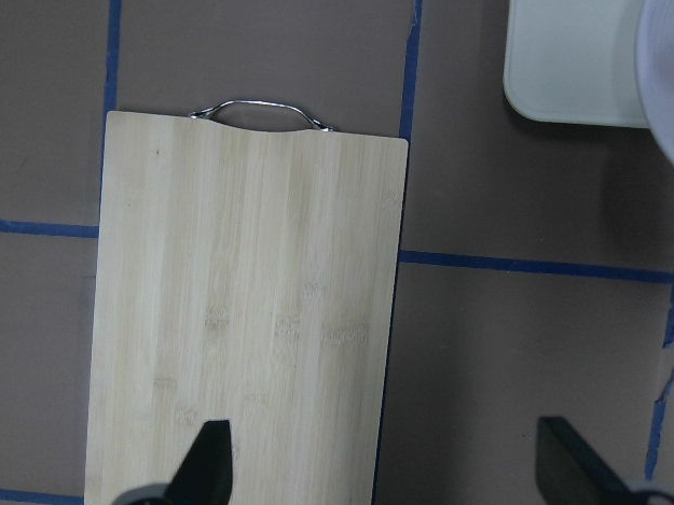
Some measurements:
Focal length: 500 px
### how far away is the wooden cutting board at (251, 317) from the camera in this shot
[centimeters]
It's roughly 40.6 centimeters from the lens.

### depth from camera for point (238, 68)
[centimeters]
39.8 centimeters, roughly.

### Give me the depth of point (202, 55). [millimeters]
Roughly 398 millimeters from the viewpoint.

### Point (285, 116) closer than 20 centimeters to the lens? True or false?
false

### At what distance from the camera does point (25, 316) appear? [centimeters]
Somewhere near 41.9 centimeters.

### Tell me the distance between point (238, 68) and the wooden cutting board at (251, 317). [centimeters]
Estimated: 20.0 centimeters.

